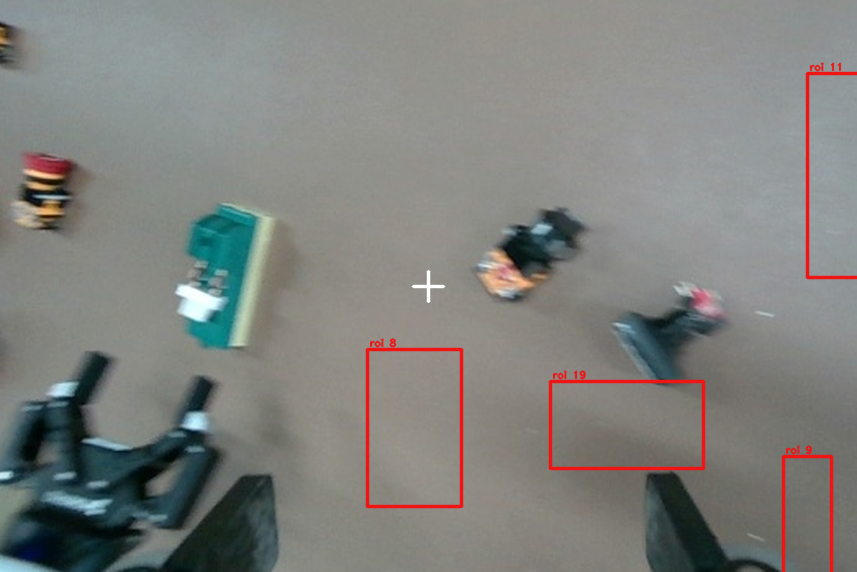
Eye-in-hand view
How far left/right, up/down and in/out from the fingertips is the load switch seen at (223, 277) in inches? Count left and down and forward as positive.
8.6, -0.2, 14.6
